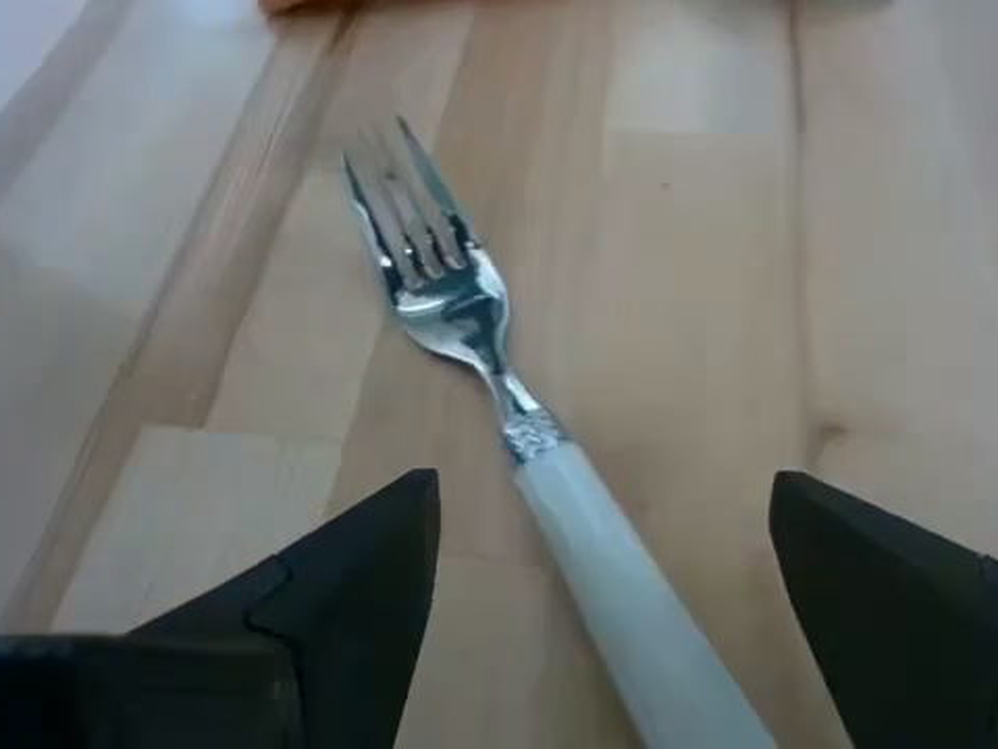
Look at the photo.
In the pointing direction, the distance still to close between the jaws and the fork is 48mm.
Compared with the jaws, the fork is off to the left.
